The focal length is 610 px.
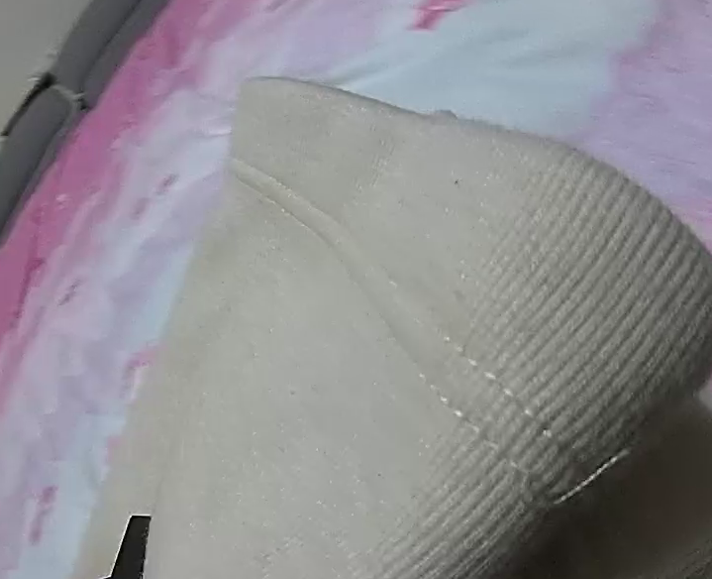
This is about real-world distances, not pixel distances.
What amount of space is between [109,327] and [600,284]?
62.0cm

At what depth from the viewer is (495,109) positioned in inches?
12.84

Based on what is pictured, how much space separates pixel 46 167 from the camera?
1.847 m

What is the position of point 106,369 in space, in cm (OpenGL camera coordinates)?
(-24.1, -7.5, -55.3)

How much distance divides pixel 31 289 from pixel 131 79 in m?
0.626

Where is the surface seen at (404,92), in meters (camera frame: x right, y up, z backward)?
(0.037, 0.135, -0.406)

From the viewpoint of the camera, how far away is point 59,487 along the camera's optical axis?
50.4 cm

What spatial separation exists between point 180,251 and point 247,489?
0.467 metres

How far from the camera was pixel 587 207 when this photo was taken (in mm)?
56

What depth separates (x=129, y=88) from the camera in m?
1.492

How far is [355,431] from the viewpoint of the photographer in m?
0.066

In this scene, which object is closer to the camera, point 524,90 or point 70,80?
point 524,90

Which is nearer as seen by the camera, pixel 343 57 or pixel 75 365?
pixel 343 57

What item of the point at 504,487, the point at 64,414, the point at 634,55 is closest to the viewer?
the point at 504,487

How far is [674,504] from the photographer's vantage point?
0.209 ft

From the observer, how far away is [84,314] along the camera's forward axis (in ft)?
2.420

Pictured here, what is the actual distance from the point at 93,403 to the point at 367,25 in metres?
0.435
